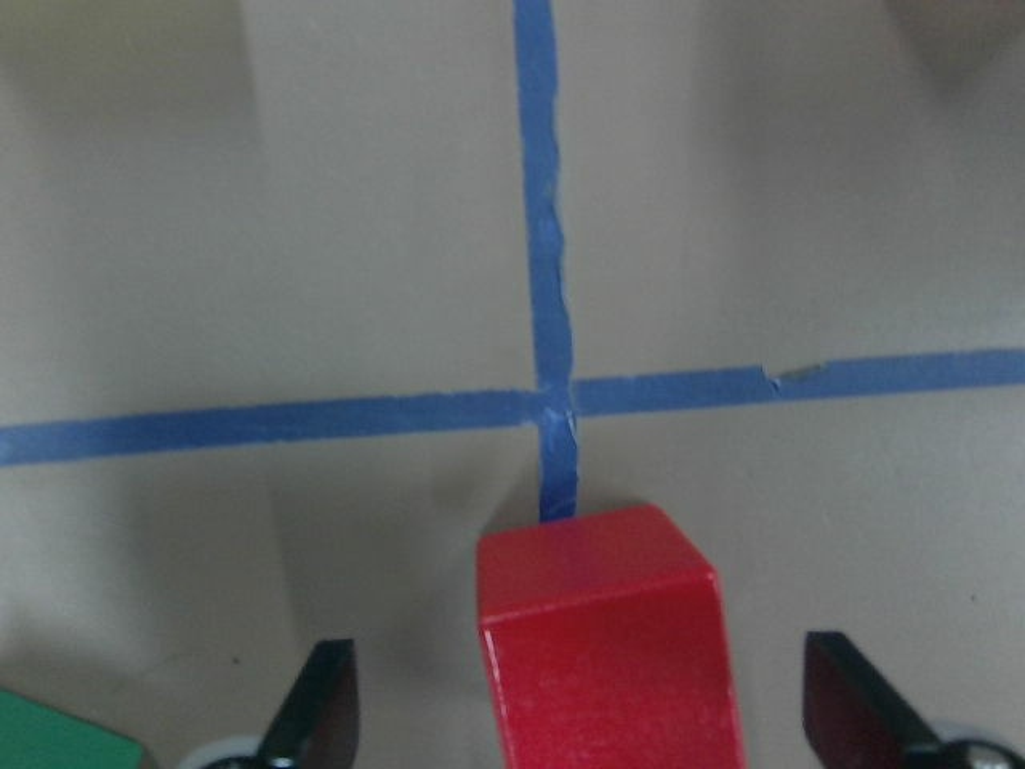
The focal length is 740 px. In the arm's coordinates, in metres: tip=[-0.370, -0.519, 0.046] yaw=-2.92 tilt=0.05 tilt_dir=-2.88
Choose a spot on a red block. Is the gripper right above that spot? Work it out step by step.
Red block: pixel (602, 632)
Where the gripper would land: (574, 653)
Offset right in the picture ≈ 0.006 m
Offset up in the picture ≈ 0.005 m
Picture right, in the arm's axes = (cos(yaw), sin(yaw)) = (cos(-2.92), sin(-2.92)) = (-0.976, -0.220)
Picture up, in the arm's axes = (-sin(yaw), cos(yaw)) = (0.220, -0.976)
Move = offset right × picture right + offset up × picture up = 0.006 × (-0.976, -0.220) + 0.005 × (0.220, -0.976) = (-0.005, -0.006) m
Target = tip + move = (-0.370, -0.519) + (-0.005, -0.006) = (-0.375, -0.525) m
Distance to move = √((-0.005)² + (-0.006)²) = 0.008 m
Lined up (within 0.02 m)? 0.008 < 0.02, so yes
